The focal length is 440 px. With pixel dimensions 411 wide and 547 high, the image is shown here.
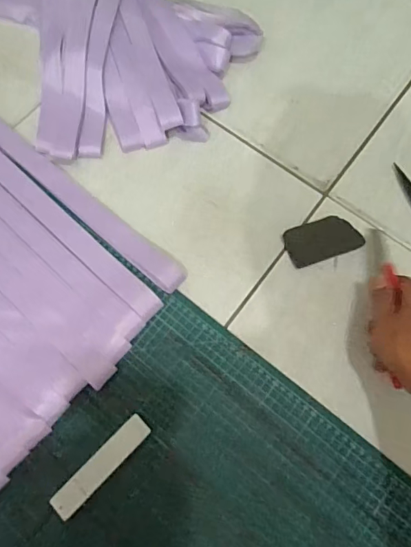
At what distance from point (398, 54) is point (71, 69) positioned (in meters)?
0.485

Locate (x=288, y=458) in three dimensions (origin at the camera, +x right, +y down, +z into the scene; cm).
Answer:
(8.7, 19.3, 49.2)

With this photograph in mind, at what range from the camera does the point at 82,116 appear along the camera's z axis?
582 millimetres

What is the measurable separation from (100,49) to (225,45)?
0.178 m

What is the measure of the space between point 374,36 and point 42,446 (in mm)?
719

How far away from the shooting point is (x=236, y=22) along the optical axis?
623 millimetres

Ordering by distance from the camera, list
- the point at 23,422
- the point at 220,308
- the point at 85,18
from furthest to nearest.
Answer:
the point at 85,18 > the point at 220,308 > the point at 23,422

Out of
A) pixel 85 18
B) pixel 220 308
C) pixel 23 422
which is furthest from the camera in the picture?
pixel 85 18

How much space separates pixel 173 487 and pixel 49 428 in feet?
0.466

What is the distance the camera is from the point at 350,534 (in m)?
0.480

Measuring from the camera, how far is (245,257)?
1.835 feet

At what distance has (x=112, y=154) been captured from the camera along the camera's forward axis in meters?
0.580

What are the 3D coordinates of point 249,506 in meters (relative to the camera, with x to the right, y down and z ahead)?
(0.044, 0.236, 0.477)

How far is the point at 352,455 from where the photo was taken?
1.636 ft

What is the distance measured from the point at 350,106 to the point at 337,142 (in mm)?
63

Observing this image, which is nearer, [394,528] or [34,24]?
[394,528]

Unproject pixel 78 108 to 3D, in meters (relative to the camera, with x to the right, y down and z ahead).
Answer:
(-0.175, -0.228, 0.584)

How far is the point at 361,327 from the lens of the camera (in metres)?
0.536

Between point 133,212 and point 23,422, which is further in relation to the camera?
point 133,212

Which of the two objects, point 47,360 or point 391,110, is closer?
point 47,360

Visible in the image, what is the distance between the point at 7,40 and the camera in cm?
61.5

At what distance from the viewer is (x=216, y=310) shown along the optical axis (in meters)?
0.537

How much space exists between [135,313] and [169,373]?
3.07 inches
